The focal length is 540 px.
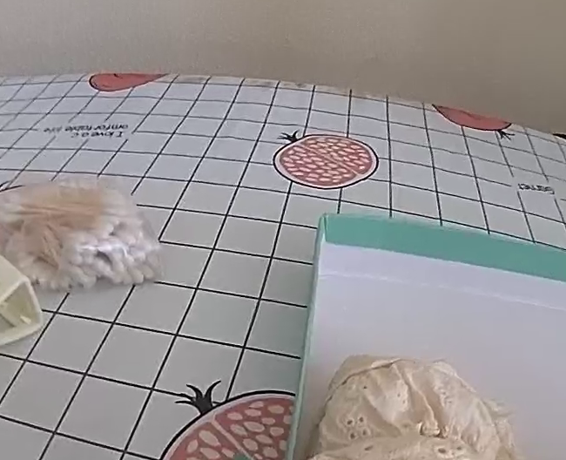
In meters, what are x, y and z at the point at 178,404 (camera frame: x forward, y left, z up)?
(0.189, 0.039, -0.065)

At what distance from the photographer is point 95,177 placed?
31.6 cm

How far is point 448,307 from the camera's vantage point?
0.234 m

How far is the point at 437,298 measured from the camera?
23.8 centimetres

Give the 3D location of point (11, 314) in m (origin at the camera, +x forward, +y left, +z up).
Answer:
(0.210, 0.118, -0.034)

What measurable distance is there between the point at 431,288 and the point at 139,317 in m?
0.133

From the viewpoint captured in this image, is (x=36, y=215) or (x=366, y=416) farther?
(x=36, y=215)

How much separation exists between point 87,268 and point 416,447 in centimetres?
16.2

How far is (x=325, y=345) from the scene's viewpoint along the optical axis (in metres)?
0.212

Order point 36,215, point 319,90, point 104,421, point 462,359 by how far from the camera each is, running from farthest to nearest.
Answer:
point 319,90, point 36,215, point 462,359, point 104,421

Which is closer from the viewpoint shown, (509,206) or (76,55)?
(509,206)

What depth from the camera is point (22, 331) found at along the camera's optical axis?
20.7 cm

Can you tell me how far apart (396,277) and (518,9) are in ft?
1.048

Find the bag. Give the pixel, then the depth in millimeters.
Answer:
(72, 243), 221 millimeters

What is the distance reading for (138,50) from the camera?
49.8 cm

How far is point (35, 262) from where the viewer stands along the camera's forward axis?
224 mm

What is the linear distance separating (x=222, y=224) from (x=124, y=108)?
176 millimetres

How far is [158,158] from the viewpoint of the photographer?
0.334 metres
